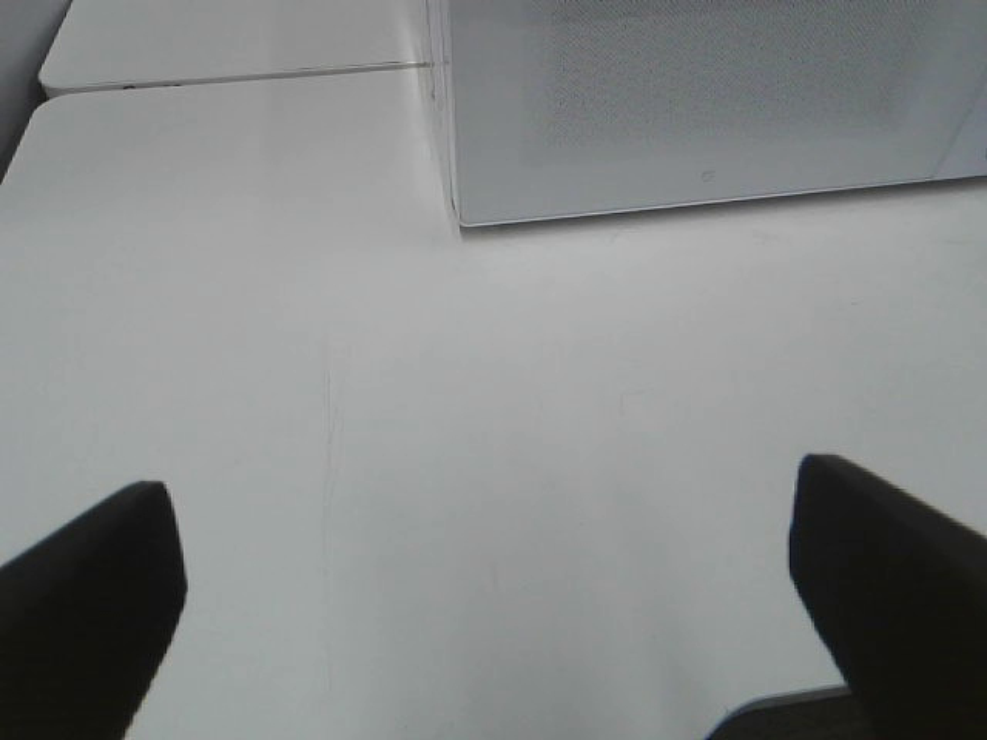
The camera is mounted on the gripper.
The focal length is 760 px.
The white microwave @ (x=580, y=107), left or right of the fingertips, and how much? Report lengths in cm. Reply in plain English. The horizontal offset in the image from the tool tip to the white microwave is 5.8cm right.
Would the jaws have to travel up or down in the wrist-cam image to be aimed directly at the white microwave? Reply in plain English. Aiming the end effector at the white microwave requires, in the camera image, a move up.
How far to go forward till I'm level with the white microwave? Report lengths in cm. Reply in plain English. Depth-wise, along the approach, the white microwave lies in front of the fingers by 36.6cm.
